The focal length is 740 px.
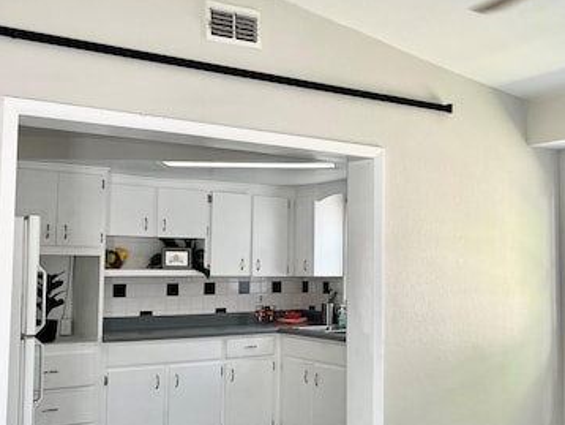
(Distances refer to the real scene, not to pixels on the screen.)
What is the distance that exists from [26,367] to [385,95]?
2.22 metres

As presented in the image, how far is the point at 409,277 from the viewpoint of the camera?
4029 mm

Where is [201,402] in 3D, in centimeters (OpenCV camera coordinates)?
(-60, 142, 563)

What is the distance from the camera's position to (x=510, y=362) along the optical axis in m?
4.42

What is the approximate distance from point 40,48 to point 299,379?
349 cm

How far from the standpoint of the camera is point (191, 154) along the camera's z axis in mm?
5266

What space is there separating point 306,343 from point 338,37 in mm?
2643

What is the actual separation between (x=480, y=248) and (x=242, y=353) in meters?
2.31

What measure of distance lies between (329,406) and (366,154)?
2263 mm

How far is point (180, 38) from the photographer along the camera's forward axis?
339 centimetres

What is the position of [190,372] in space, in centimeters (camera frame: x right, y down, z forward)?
(-68, 119, 562)

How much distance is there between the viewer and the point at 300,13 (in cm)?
376

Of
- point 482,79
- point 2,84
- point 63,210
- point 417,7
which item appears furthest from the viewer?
point 63,210

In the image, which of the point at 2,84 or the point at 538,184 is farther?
the point at 538,184

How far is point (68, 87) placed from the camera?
3.12m

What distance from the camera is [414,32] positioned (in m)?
3.85

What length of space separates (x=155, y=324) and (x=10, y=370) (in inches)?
124

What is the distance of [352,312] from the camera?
4.06m

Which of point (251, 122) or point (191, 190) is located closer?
point (251, 122)

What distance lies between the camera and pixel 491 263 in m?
4.38

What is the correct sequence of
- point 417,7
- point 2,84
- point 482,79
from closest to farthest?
1. point 2,84
2. point 417,7
3. point 482,79

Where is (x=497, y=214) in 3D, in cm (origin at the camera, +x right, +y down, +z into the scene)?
(132, 1, 443)

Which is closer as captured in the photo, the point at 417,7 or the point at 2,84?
the point at 2,84
